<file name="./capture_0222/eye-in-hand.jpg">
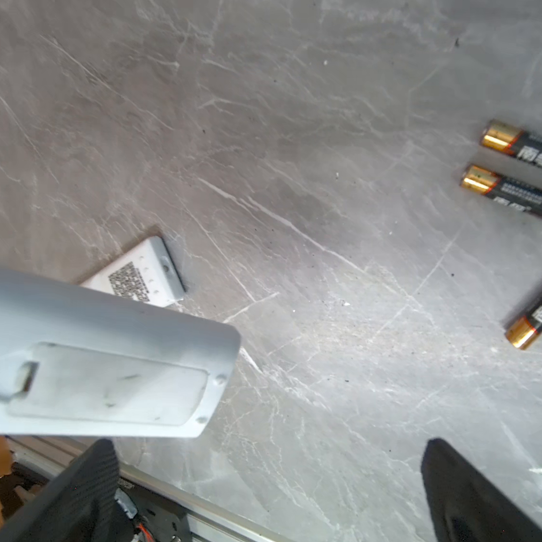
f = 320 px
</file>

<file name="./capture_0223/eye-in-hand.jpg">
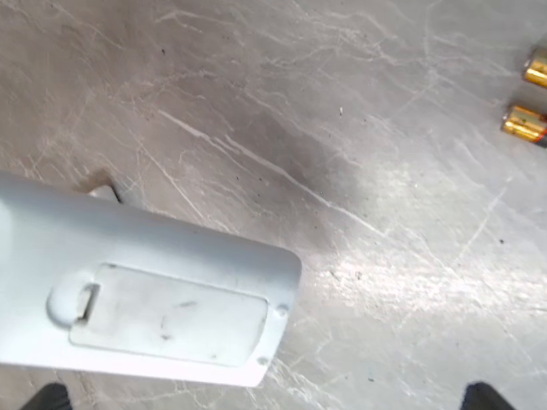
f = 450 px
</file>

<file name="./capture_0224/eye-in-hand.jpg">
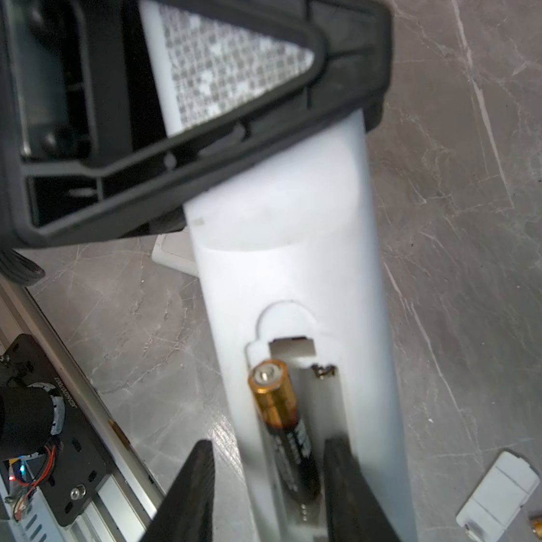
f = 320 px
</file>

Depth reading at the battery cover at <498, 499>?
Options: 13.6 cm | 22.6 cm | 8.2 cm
22.6 cm
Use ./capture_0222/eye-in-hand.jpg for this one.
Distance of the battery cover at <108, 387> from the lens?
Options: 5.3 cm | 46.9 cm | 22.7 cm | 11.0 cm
11.0 cm
